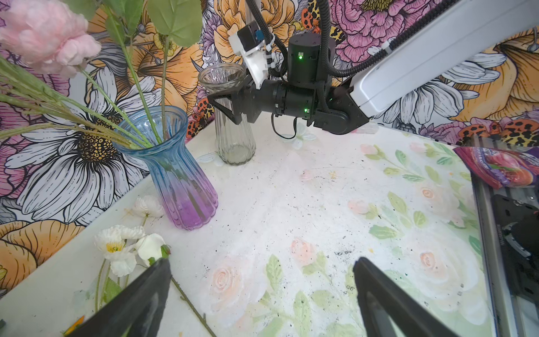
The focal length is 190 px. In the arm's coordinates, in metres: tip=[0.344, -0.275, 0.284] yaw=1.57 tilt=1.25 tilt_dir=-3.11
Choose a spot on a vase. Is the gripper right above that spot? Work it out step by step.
Vase: at (184, 186)
Spot straight below the gripper: (274, 333)
Gap right in the picture: about -0.146 m
Gap up in the picture: about 0.176 m
Picture right, in the arm's axes = (cos(yaw), sin(yaw)) = (cos(1.57), sin(1.57)) = (0.001, 1.000)
Picture up, in the arm's axes = (-sin(yaw), cos(yaw)) = (-1.000, 0.001)
Move = gap right * picture right + gap up * picture up = -0.146 * (0.001, 1.000) + 0.176 * (-1.000, 0.001) = (-0.176, -0.146) m
New position = tip + move = (0.344, -0.275) + (-0.176, -0.146) = (0.168, -0.421) m
Distance to move = sqrt((-0.176)^2 + (-0.146)^2) = 0.229 m
Lined up (within 0.02 m)? 0.229 >= 0.02, so no
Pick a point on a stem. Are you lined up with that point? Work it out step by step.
Stem: at (184, 296)
Spot straight below the gripper: (274, 333)
Gap right in the picture: about -0.150 m
Gap up in the picture: about 0.046 m
Picture right, in the arm's axes = (cos(yaw), sin(yaw)) = (cos(1.57), sin(1.57)) = (0.001, 1.000)
Picture up, in the arm's axes = (-sin(yaw), cos(yaw)) = (-1.000, 0.001)
Move = gap right * picture right + gap up * picture up = -0.150 * (0.001, 1.000) + 0.046 * (-1.000, 0.001) = (-0.046, -0.150) m
New position = tip + move = (0.344, -0.275) + (-0.046, -0.150) = (0.298, -0.425) m
Distance to move = sqrt((-0.046)^2 + (-0.150)^2) = 0.157 m
Lined up (within 0.02 m)? 0.157 >= 0.02, so no
